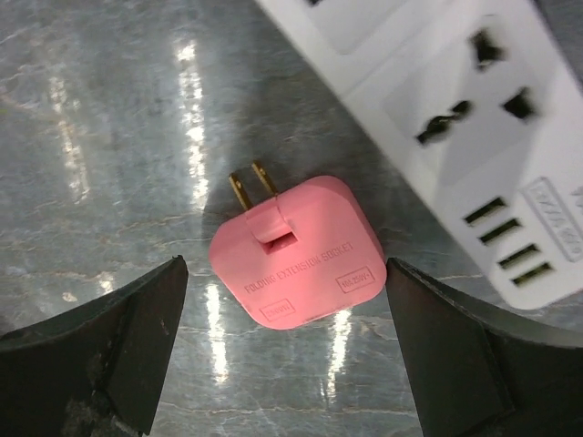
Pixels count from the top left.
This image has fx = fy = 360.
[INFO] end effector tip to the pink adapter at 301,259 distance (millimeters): 16
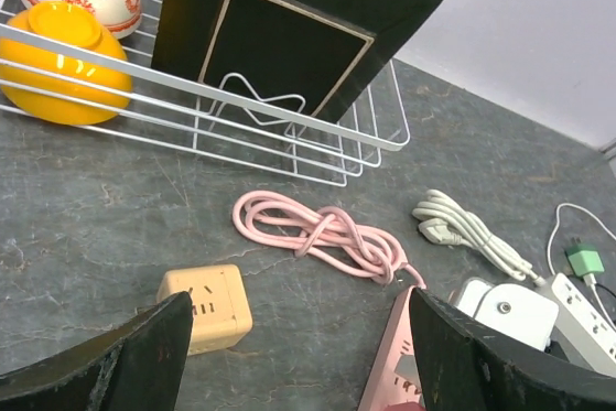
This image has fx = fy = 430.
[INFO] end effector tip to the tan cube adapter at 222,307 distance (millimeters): 183
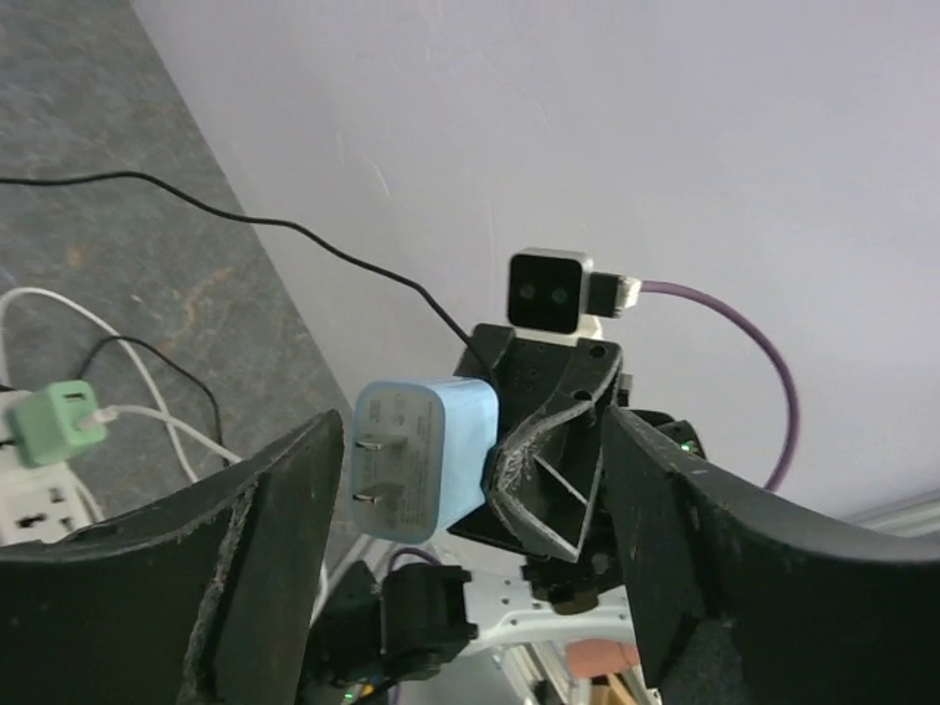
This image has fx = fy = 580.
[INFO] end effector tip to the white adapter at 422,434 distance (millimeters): 13
